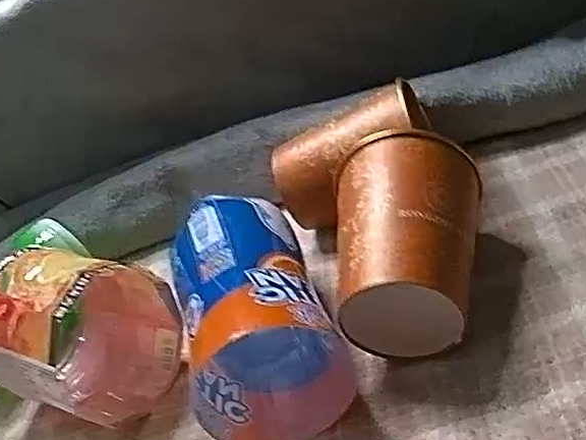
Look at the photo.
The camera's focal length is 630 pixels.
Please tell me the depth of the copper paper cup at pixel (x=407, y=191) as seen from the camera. approx. 0.255 m
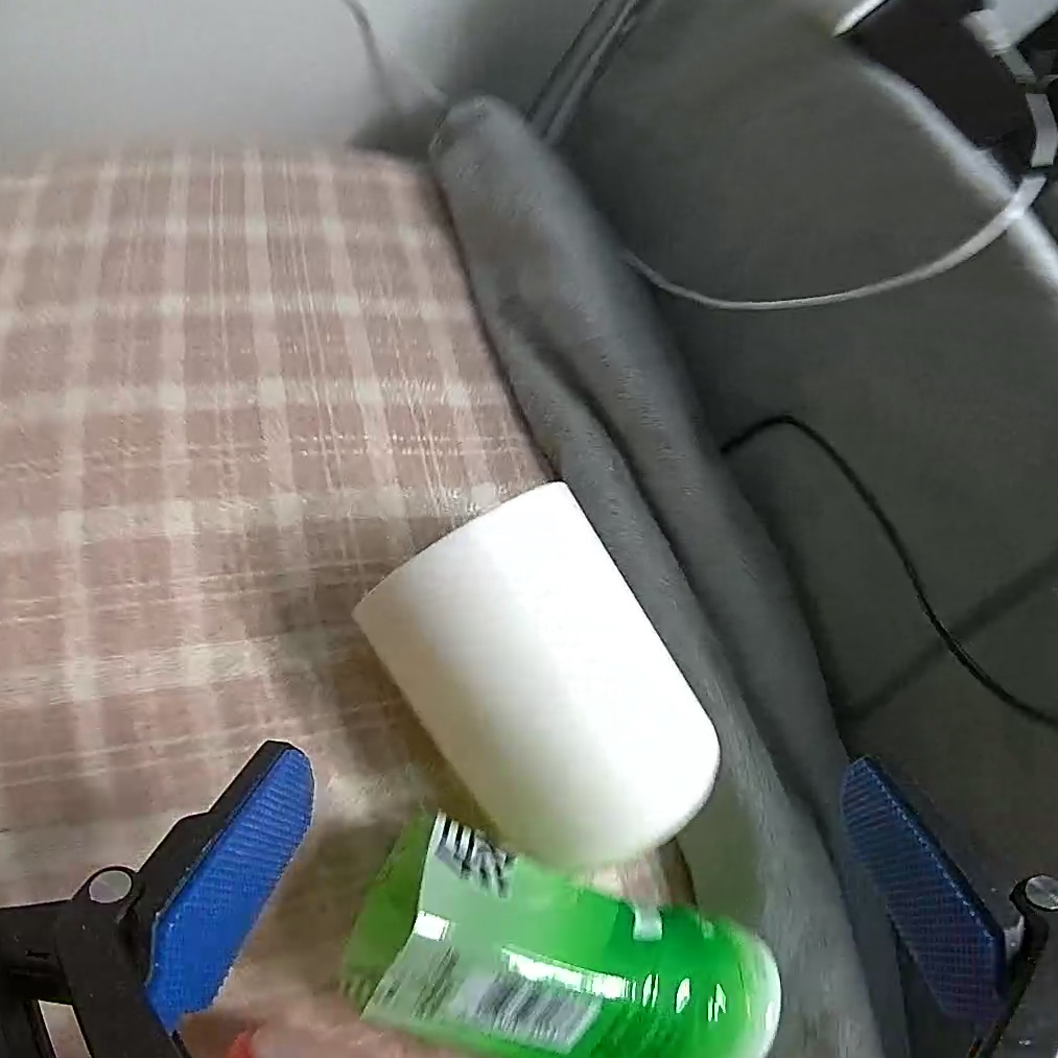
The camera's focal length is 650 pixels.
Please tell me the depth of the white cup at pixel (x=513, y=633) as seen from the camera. approx. 0.152 m
